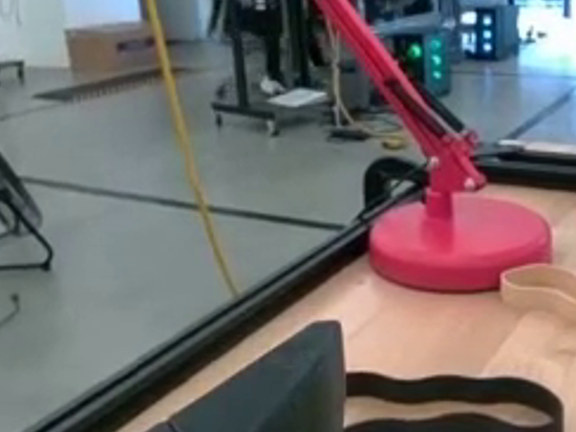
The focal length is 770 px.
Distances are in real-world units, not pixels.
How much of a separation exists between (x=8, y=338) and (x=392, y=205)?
1.89 metres

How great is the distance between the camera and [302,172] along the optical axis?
12.105ft

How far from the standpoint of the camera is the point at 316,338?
99 mm

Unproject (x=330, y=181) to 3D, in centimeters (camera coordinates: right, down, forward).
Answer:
(20.6, -15.6, 353.5)

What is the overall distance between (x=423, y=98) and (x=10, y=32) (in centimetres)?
584.7

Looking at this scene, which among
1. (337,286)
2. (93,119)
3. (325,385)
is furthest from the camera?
(93,119)

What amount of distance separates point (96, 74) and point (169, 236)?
3.32 meters

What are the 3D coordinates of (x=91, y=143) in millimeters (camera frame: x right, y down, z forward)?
(-1021, -390, 4416)

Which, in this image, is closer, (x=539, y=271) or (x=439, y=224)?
(x=539, y=271)

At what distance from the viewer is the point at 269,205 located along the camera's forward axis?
3.27 meters

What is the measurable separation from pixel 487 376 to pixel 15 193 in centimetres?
261.2

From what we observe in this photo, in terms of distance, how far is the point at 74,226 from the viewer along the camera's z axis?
3212mm

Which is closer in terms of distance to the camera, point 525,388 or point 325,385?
point 325,385

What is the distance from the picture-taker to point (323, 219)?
306.6 cm

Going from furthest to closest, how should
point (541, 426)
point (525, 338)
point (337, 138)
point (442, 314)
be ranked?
point (337, 138) → point (442, 314) → point (525, 338) → point (541, 426)

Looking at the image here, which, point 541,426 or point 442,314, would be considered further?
point 442,314

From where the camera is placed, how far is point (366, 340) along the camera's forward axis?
490 mm

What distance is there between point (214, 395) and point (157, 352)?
0.40m

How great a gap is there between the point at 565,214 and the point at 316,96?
420.0 centimetres

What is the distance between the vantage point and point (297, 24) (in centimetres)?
484.0

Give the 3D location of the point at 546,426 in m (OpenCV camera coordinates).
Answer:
(0.127, 0.104, 0.363)

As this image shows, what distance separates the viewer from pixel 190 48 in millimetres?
5700

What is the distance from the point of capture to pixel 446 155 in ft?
1.92
